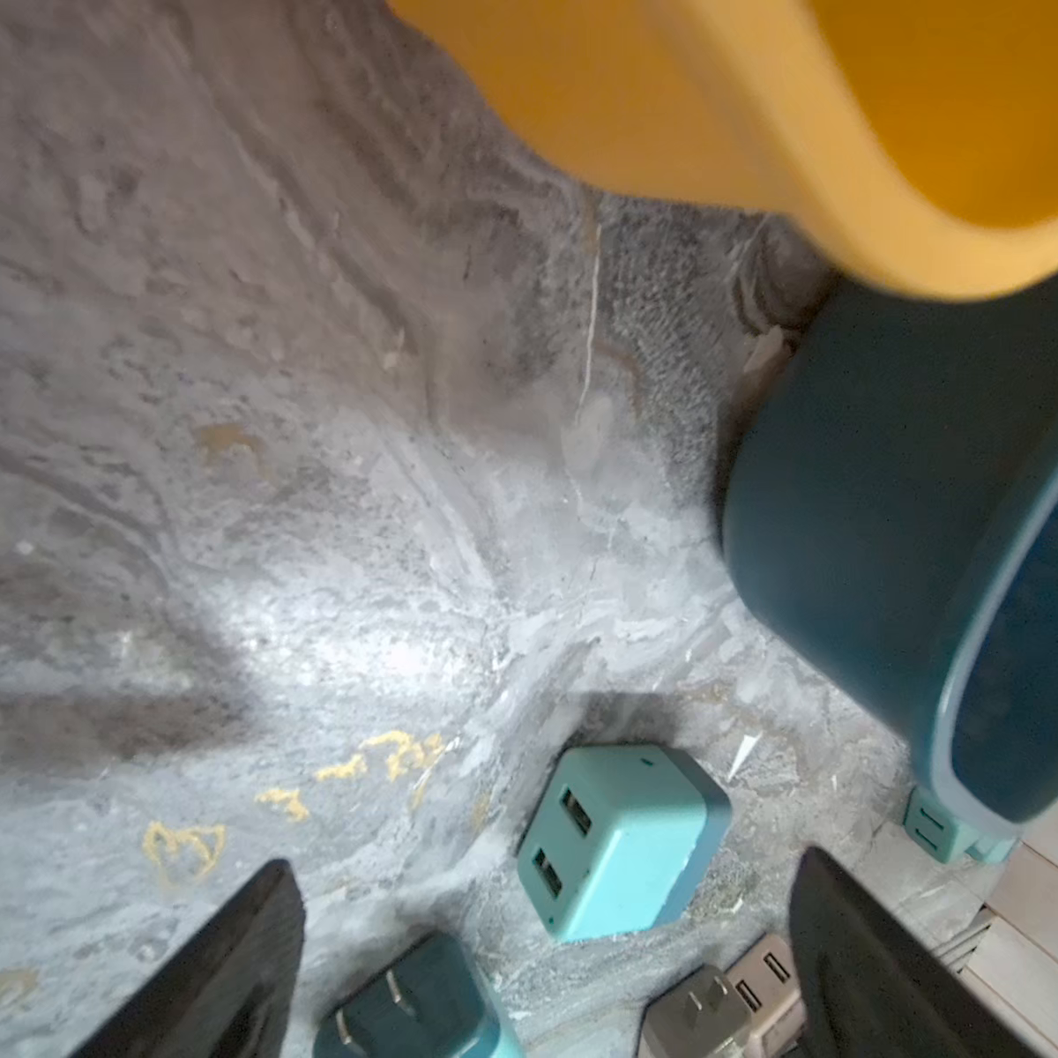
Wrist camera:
If the robot turned its wrist camera as little as possible so that the yellow bin at (x=957, y=134) just slipped out of view, would it turn left or right?
=> Left.
To move the yellow bin at (x=957, y=134) farther from the middle of the picture, which way would it have to go, left or right?
=> Right.
